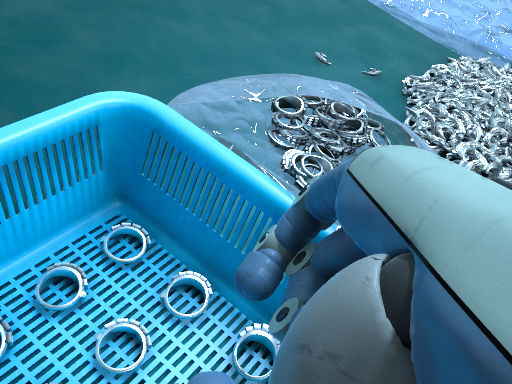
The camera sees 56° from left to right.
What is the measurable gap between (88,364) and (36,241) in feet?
0.21

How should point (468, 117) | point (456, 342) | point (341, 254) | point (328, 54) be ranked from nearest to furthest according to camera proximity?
point (456, 342) < point (341, 254) < point (468, 117) < point (328, 54)

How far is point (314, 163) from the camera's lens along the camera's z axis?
1.028 feet

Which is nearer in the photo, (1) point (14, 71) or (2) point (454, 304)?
(2) point (454, 304)

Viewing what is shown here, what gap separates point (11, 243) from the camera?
0.21 m

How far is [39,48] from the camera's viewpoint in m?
0.33

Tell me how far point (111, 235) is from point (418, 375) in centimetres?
18.5

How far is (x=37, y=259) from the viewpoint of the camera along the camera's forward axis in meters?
0.21

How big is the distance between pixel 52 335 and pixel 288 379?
14.3 cm

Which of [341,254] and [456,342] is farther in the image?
[341,254]

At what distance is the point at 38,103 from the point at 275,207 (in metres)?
0.18

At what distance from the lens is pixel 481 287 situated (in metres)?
0.06

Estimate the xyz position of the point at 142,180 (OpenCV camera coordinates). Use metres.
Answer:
(-0.057, -0.006, 0.241)

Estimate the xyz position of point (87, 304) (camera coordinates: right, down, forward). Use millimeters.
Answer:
(-73, 49, 208)

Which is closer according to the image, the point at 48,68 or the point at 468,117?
the point at 48,68

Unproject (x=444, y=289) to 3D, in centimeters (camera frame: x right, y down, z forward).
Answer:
(2.5, 1.3, 6.4)

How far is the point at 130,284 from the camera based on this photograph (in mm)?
218

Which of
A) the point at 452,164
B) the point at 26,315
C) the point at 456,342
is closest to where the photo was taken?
the point at 456,342

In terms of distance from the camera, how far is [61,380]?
182 mm

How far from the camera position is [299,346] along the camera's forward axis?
81 mm

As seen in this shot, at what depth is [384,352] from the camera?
7.2 cm

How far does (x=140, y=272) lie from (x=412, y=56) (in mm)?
377

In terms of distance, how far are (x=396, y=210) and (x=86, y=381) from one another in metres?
0.15
